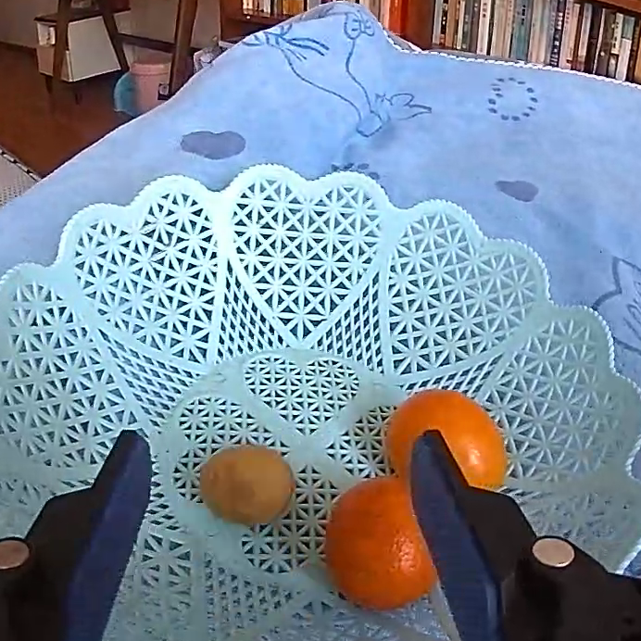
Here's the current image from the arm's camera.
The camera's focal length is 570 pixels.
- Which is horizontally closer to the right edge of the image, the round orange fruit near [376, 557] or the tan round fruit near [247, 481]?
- the round orange fruit
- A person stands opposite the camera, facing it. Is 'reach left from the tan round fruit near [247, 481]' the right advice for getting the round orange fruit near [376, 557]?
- yes
